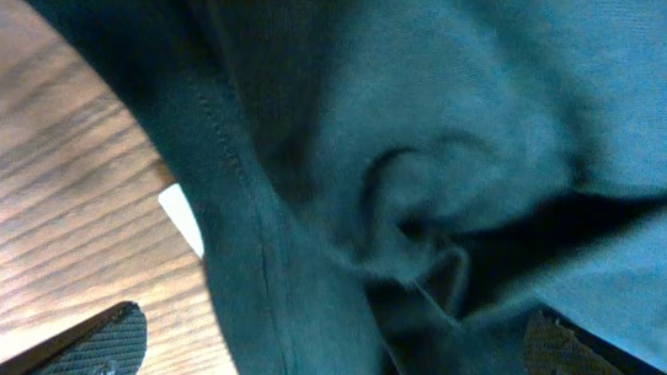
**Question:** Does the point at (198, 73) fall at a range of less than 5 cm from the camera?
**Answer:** no

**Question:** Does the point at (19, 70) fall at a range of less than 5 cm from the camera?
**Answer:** no

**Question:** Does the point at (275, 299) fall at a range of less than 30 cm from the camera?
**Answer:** yes

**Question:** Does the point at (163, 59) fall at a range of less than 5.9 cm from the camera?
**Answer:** no

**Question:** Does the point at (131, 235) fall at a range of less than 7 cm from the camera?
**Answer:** no

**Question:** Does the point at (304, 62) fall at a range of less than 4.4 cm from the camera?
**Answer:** no

